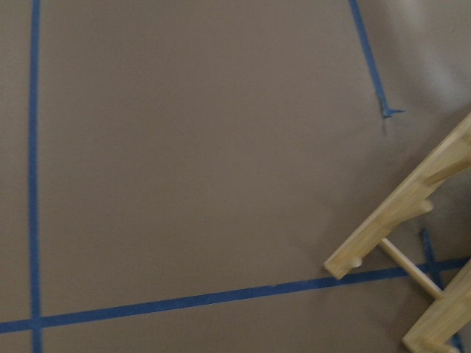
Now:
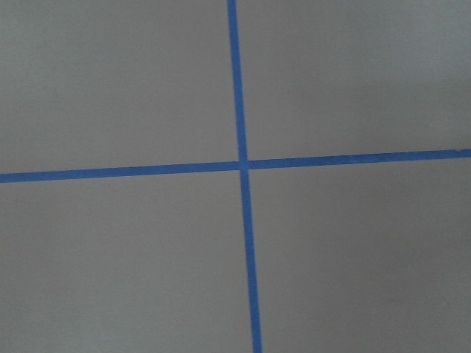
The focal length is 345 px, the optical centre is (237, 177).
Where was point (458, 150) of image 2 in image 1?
[274, 286]
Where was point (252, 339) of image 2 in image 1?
out of view
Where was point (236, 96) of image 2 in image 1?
[33, 244]
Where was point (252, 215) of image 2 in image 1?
out of view
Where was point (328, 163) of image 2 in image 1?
[132, 312]
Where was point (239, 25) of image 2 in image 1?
[41, 170]
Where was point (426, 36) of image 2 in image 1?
[232, 169]
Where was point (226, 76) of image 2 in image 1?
[24, 224]
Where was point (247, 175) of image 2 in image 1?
[40, 335]
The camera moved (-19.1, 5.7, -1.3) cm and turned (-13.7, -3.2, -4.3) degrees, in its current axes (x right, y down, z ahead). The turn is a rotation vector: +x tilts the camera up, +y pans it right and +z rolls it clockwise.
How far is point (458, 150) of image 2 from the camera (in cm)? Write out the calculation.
In image 1: (274, 286)
Lens distortion: small
Corrected for the turn = (274, 286) rotated by (13.7, 3.2, 4.3) degrees = (287, 204)
Shift in x = 287 - 458 = -171 px
Pixels from centre = 287 - 237 = 50 px
Depth = (focal length * move right - pixels from centre * move ahead) / shift = (345 * (-19.1) - 50 * (-1.3)) / (-171) = (-6589.5 - (-65)) / (-171) = -6524.5 / (-171) = 38.2 cm
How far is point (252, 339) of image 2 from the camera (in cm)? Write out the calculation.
In image 1: out of view, so can't triangulate
Estimated depth ~ 37.8 cm
